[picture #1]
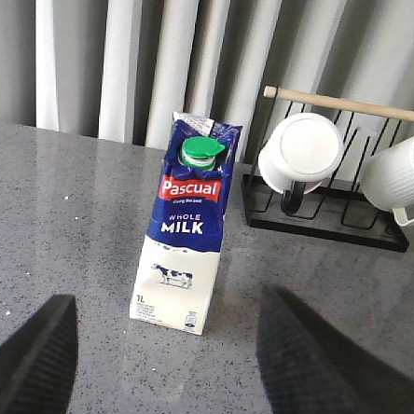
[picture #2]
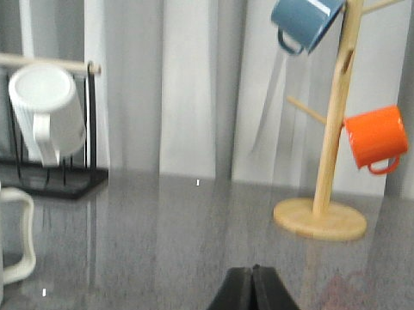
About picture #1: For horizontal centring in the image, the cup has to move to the left.
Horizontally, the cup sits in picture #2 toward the left.
